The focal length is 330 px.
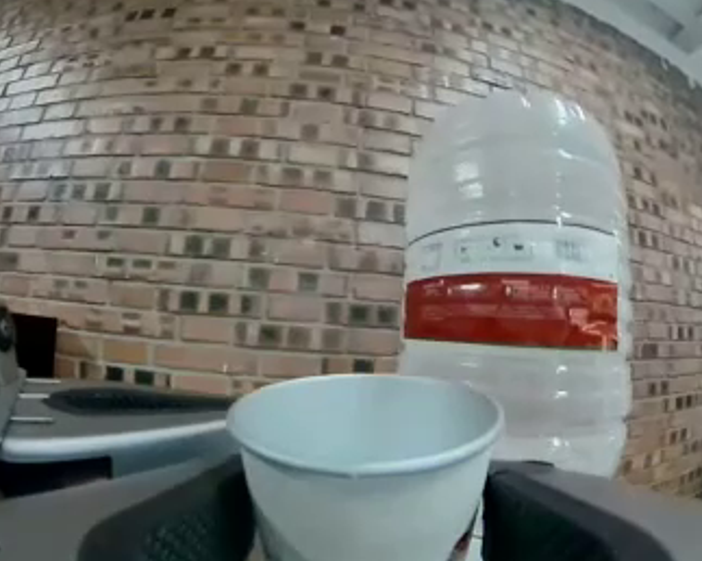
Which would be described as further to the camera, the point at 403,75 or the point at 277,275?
the point at 403,75

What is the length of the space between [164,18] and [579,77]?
134.1cm

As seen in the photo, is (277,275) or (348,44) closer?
(277,275)

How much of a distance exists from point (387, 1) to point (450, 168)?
3.094ft

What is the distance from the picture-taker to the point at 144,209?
0.672 metres

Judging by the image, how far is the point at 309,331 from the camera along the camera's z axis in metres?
0.674

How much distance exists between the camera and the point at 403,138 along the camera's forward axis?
765 mm

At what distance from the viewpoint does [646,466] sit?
717 mm

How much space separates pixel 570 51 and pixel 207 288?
1402 millimetres

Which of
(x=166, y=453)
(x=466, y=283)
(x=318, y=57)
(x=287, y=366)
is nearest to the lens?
(x=166, y=453)

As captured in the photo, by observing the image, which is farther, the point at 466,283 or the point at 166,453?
the point at 466,283

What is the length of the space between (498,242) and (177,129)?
78.6 centimetres

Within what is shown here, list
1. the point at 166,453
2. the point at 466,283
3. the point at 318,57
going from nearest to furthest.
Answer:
the point at 166,453 → the point at 466,283 → the point at 318,57

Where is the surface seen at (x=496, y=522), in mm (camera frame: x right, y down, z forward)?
(36, 61, 65)

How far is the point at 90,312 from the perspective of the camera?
62.5 centimetres

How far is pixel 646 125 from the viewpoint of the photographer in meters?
0.913

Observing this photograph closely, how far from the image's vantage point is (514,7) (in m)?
0.913

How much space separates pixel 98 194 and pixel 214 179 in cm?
29.2

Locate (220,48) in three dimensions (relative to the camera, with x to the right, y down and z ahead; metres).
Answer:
(-0.352, -0.623, 0.755)

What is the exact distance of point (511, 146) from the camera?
25.0 cm

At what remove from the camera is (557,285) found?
0.707 feet

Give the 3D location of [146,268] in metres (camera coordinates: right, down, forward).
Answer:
(-0.445, -0.030, 0.654)

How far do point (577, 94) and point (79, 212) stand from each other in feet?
4.845
